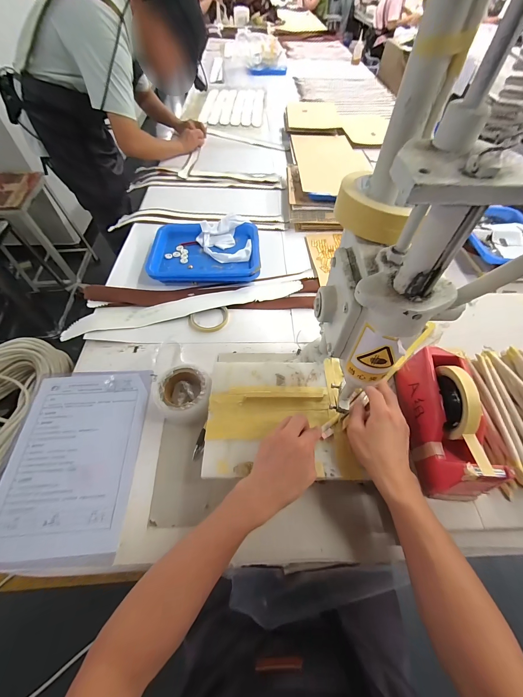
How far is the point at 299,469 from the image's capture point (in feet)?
1.137

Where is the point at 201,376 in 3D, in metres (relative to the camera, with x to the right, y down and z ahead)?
(-0.112, 0.053, 0.514)

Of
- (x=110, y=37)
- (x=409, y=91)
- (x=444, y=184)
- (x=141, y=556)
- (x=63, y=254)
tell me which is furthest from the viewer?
(x=63, y=254)

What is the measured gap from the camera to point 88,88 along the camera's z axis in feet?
2.799

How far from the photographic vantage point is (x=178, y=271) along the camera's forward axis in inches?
27.48

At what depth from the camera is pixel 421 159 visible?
0.178 metres

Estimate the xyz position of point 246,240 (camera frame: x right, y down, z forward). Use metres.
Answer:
(-0.043, -0.303, 0.776)

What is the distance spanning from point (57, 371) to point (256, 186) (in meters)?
0.869

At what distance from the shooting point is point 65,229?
1.553 metres

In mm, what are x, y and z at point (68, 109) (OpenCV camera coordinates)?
(-684, -851, 983)

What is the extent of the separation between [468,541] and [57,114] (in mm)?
1608

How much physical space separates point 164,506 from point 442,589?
373 millimetres

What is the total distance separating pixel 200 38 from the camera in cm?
92.8

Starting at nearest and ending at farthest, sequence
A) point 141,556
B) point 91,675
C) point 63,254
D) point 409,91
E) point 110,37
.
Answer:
point 409,91 < point 91,675 < point 141,556 < point 110,37 < point 63,254

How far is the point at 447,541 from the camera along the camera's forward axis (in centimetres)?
33.4

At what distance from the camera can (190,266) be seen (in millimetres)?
717

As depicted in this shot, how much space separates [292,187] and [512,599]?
1.624 metres

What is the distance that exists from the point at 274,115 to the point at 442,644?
5.959ft

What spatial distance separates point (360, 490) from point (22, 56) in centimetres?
146.3

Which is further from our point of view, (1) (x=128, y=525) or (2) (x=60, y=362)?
(2) (x=60, y=362)

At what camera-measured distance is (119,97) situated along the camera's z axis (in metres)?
0.862

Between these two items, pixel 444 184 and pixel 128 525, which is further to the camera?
pixel 128 525

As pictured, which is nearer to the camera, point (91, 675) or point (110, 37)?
point (91, 675)
